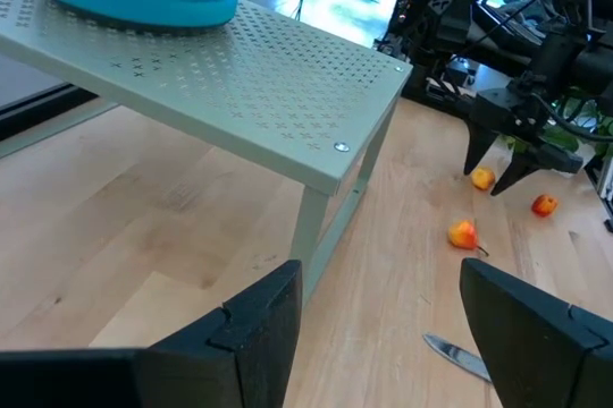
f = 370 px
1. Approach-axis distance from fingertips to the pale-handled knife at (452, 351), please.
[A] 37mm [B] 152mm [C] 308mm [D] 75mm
[B] 152mm
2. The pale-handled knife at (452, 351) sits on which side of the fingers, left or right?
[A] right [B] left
[A] right
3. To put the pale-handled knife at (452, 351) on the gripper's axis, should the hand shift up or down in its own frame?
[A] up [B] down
[B] down
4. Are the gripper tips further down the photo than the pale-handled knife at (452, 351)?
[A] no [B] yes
[A] no
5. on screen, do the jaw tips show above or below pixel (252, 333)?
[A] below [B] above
[B] above
